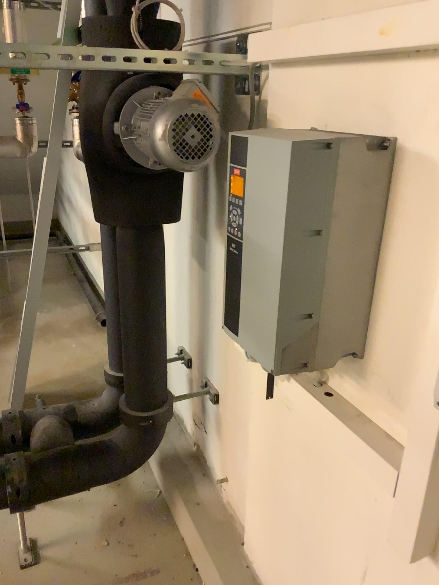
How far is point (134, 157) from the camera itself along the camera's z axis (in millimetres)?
1146

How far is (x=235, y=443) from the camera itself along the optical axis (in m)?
1.67

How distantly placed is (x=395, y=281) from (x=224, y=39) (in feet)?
3.10

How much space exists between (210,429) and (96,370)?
1.24m

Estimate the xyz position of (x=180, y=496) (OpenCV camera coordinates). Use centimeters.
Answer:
(-15, 83, 192)

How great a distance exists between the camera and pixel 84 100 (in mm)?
1349

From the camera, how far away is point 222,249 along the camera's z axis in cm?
160

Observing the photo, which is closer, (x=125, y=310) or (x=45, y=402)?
(x=125, y=310)

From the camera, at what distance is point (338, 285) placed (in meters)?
0.87

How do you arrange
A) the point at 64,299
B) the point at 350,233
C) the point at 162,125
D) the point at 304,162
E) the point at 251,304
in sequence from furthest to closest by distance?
the point at 64,299, the point at 162,125, the point at 251,304, the point at 350,233, the point at 304,162

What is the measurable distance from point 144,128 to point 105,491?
1.60m

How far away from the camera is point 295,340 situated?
2.88ft

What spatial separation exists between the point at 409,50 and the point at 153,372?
4.10 feet

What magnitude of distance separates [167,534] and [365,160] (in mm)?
1628

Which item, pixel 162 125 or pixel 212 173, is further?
pixel 212 173

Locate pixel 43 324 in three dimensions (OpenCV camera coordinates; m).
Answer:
(-1.26, 0.28, 3.50)

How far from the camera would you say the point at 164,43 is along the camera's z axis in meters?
1.24

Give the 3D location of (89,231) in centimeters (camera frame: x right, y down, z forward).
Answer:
(-100, -43, 377)

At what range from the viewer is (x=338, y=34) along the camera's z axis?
813 millimetres

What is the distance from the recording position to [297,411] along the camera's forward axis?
46.9 inches

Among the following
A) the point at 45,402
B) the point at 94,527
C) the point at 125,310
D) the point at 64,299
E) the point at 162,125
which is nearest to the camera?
the point at 162,125

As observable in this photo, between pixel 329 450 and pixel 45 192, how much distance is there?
167 cm

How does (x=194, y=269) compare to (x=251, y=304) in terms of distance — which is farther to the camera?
(x=194, y=269)
